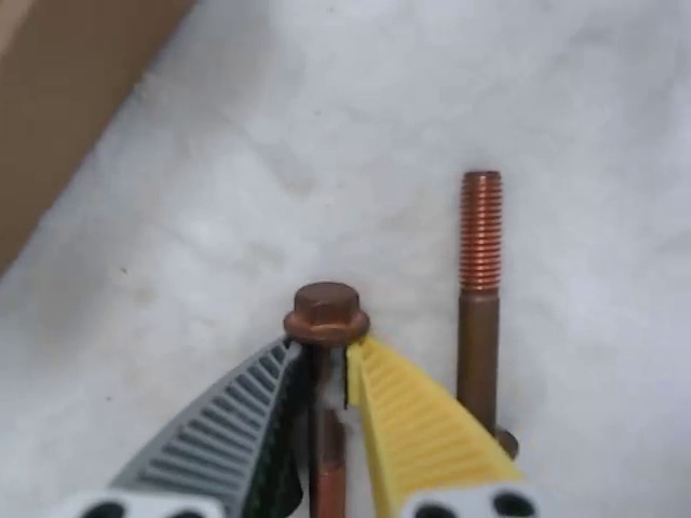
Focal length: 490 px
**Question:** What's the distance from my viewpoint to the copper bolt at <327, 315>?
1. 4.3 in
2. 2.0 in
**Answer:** 1

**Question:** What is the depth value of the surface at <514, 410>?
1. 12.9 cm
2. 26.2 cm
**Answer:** 1

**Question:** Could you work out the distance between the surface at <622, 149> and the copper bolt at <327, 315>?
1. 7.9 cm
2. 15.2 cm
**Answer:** 1

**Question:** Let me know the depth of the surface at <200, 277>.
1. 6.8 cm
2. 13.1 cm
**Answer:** 2

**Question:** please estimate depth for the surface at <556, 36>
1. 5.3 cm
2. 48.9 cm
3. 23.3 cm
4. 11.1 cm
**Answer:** 4

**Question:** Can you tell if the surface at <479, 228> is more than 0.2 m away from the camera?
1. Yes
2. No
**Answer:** 2

